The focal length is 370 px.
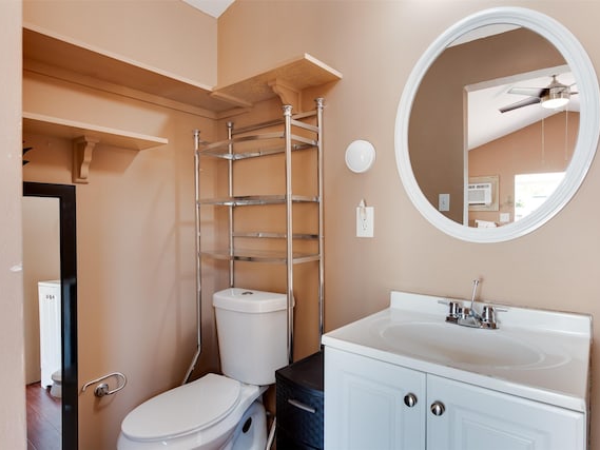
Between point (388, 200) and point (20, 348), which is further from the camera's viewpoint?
point (388, 200)

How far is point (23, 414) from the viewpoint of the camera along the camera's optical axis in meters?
0.36

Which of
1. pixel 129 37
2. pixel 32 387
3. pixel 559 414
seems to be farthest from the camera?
pixel 129 37

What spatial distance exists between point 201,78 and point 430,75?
1.32m

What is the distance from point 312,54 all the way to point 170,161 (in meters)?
0.97

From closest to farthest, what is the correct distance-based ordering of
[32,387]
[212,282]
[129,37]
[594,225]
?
[594,225]
[32,387]
[129,37]
[212,282]

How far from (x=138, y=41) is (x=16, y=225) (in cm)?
183

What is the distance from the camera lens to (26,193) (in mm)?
1500

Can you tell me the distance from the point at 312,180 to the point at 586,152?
1.08 m

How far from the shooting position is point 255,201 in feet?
5.70

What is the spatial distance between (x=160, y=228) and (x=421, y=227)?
1371 mm

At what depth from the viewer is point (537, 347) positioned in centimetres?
104

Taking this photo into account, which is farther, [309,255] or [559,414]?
[309,255]

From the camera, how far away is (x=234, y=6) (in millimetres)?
2087

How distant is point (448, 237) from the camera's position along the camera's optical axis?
1371mm

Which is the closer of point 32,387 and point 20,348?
point 20,348

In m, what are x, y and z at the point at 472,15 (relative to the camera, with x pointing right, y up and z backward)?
(0.63, 0.76, -1.31)

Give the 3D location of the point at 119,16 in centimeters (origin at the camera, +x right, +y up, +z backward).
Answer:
(-86, 100, -178)

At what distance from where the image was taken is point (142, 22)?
73.3 inches

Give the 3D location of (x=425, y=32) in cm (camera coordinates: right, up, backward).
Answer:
(49, 75, -142)

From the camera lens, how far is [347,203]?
1.67 m

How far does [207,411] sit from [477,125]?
156 centimetres

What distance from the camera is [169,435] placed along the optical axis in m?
1.38
